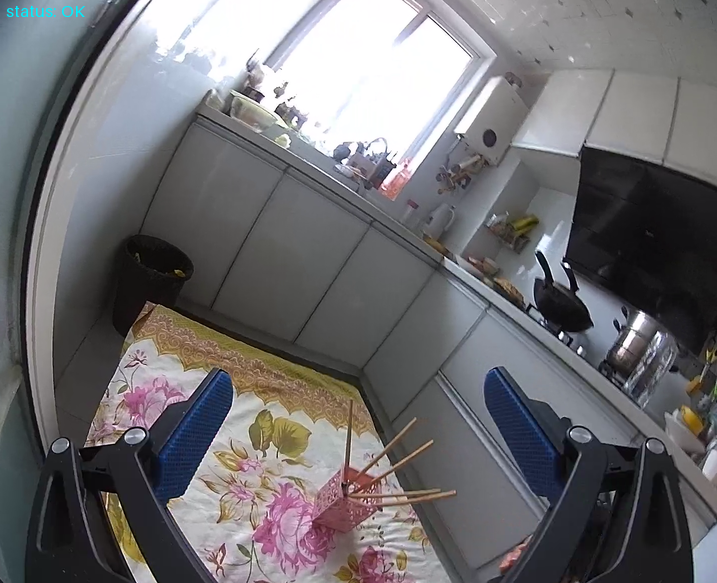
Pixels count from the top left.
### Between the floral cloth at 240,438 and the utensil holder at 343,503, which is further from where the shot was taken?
floral cloth

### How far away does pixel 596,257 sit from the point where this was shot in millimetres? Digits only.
1144

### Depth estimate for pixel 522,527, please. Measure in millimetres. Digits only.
606

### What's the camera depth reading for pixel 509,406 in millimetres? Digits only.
93

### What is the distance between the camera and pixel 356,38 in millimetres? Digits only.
1391

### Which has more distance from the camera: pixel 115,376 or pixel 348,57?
pixel 348,57

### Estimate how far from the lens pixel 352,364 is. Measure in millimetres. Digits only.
1537

